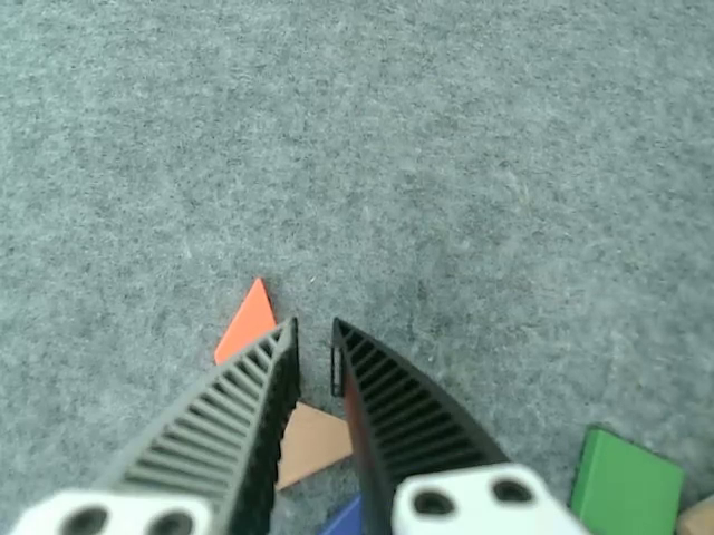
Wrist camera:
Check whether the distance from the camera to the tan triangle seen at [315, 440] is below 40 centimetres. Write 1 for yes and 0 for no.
1

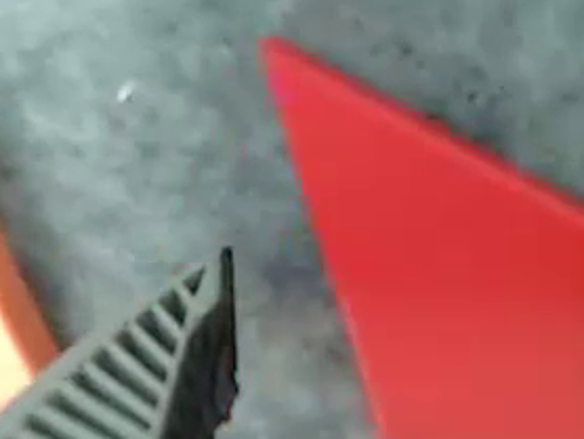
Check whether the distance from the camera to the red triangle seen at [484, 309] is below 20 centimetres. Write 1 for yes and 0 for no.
1

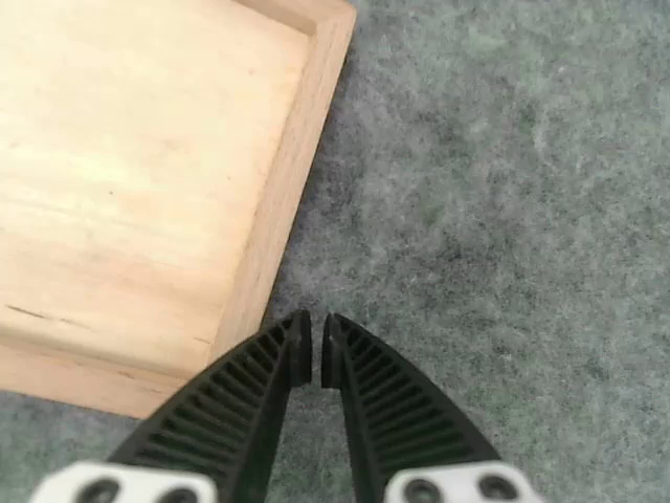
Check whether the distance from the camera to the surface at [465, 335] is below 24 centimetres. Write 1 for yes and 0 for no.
1

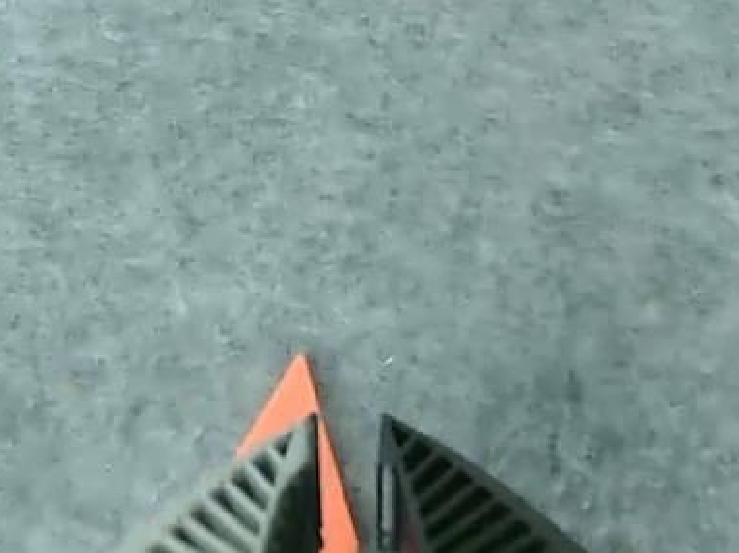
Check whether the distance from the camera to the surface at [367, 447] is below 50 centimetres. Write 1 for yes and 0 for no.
1

